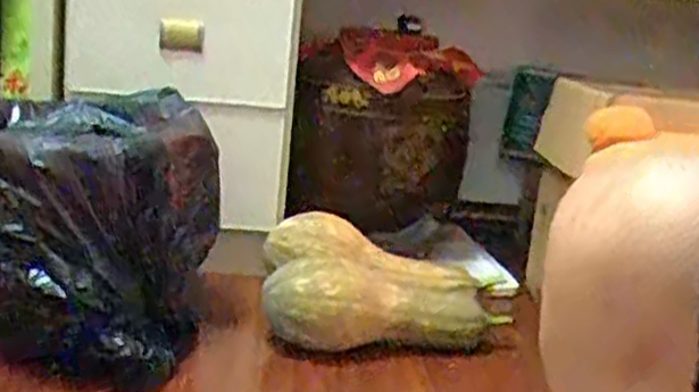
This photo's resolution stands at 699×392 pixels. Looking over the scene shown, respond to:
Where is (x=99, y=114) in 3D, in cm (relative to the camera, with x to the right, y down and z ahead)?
(-35.1, -11.5, 116.6)

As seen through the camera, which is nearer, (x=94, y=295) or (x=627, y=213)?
(x=627, y=213)

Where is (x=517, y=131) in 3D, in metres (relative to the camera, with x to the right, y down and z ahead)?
(0.365, -0.141, 1.825)

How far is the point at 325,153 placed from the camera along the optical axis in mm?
1483

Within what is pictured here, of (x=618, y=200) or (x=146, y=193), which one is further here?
(x=146, y=193)

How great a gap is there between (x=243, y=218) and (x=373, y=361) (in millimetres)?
355

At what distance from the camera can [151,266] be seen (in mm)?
1239

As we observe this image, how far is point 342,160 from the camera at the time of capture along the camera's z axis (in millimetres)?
1496

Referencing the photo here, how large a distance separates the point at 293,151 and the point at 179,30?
285 mm

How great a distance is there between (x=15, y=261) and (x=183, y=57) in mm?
596

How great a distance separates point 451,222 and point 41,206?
88.9cm

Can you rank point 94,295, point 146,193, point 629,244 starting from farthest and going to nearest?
point 146,193
point 94,295
point 629,244

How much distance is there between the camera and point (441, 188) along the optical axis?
1646 millimetres

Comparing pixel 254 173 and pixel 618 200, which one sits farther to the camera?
pixel 254 173

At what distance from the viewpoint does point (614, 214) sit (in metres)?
0.373

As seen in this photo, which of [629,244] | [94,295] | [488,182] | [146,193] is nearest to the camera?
[629,244]

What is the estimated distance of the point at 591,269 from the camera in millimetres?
374

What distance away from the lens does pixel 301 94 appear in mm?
1422

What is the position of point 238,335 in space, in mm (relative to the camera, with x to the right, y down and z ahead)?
(-153, 192, 1147)

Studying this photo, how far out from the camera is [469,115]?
1.686 m

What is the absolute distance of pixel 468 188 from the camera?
169.8 cm

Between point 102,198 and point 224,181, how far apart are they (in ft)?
0.866

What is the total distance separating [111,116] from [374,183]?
1.785ft
